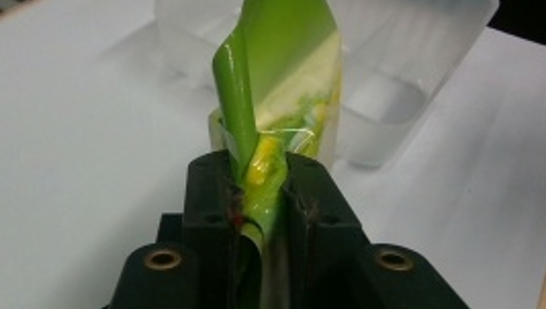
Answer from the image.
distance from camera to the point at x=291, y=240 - 8.7 cm
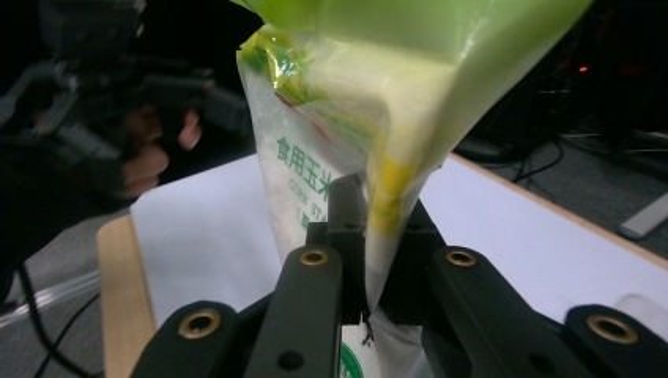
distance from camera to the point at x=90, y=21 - 20.8 cm
